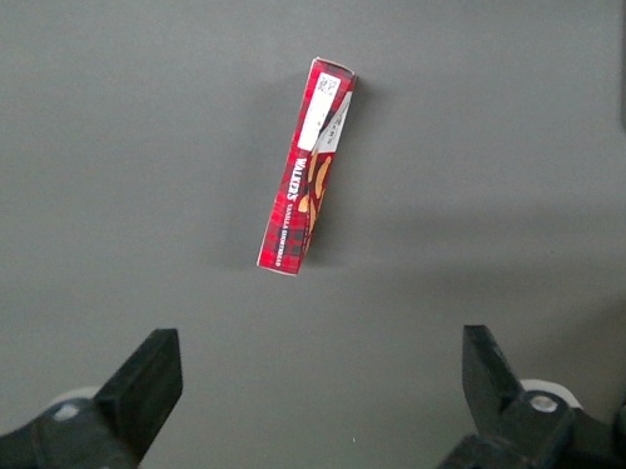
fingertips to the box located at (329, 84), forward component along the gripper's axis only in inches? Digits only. 11.9
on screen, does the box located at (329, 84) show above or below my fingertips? above
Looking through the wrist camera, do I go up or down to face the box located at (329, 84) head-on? up
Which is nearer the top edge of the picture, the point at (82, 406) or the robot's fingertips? the robot's fingertips
